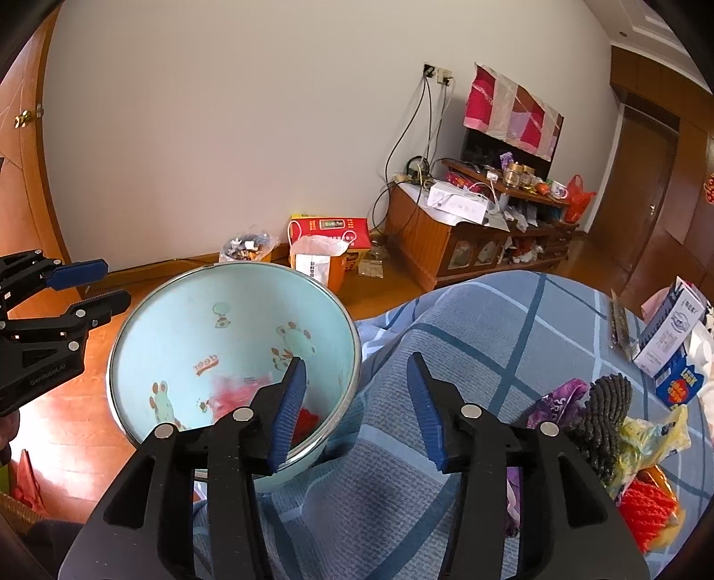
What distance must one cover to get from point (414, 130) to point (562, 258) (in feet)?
5.188

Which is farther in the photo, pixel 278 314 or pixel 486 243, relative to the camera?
pixel 486 243

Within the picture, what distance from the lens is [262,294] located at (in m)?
0.300

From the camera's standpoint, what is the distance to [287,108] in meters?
0.948

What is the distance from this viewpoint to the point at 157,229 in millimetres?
1017

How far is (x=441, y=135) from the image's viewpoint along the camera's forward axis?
4.082 ft

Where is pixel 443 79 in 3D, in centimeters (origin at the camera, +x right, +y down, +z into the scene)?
(46.0, -109.5, 103.9)

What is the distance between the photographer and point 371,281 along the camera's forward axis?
1303mm

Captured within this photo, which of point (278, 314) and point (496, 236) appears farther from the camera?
point (496, 236)

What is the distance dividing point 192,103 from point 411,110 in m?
1.014

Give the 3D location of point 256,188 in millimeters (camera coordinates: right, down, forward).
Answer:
(-435, -470, 1123)

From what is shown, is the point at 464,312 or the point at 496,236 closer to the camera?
the point at 464,312

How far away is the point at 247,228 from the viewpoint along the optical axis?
122.1cm

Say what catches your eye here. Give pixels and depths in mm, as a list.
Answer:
- bed [491, 365]: 197 mm

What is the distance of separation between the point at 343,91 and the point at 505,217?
0.939 meters

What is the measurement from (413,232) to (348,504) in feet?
4.116

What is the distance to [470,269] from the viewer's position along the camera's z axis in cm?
127.2

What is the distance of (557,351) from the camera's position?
0.717ft
